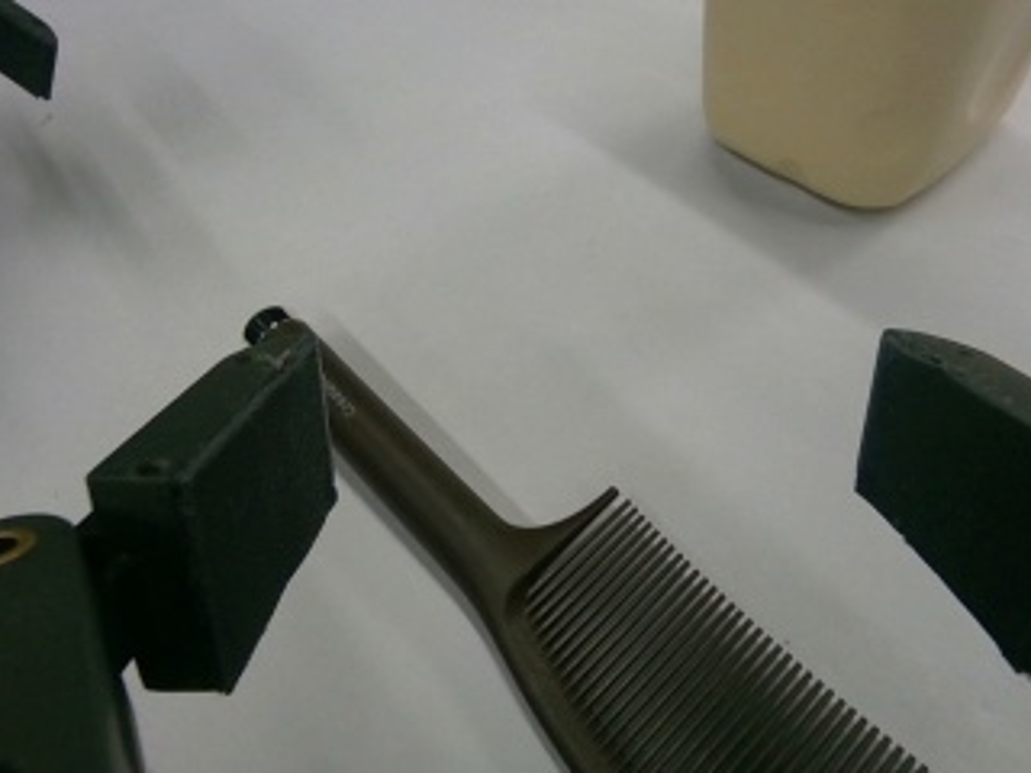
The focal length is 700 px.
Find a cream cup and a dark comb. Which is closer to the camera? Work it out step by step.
Cream cup: at (865, 88), depth ~ 18.7 cm
Dark comb: at (623, 620), depth ~ 15.9 cm
Compare the depths: 15.9 < 18.7
Closer: dark comb
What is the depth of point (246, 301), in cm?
24.2
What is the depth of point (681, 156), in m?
0.253
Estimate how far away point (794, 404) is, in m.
0.191
